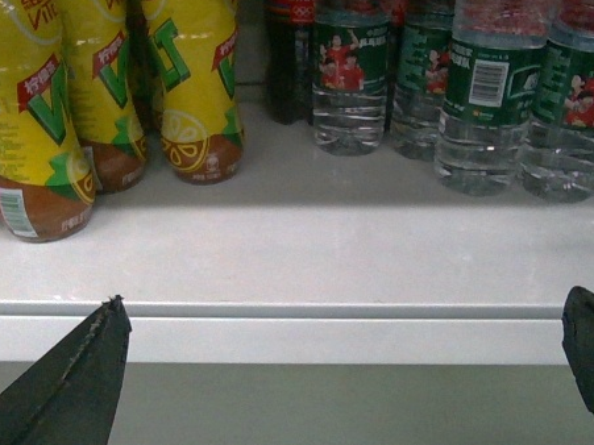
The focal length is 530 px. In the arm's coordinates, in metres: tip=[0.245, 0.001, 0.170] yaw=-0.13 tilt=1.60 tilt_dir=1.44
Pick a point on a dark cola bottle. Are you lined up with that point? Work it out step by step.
Dark cola bottle: pixel (291, 8)
Going straight down, the gripper lands: below the image
Gap right in the image: about -0.009 m
Gap up in the image: about 0.414 m
Image right, in the arm's axes = (cos(yaw), sin(yaw)) = (cos(-0.13), sin(-0.13)) = (0.992, -0.130)
Image up, in the arm's axes = (-sin(yaw), cos(yaw)) = (0.130, 0.992)
Move = gap right * image right + gap up * image up = -0.009 * (0.992, -0.130) + 0.414 * (0.130, 0.992) = (0.045, 0.412) m
New position = tip + move = (0.245, 0.001) + (0.045, 0.412) = (0.290, 0.413) m
Length of the move = sqrt(0.045^2 + 0.412^2) = 0.414 m
Lined up (within 0.02 m)? 0.414 >= 0.02, so no
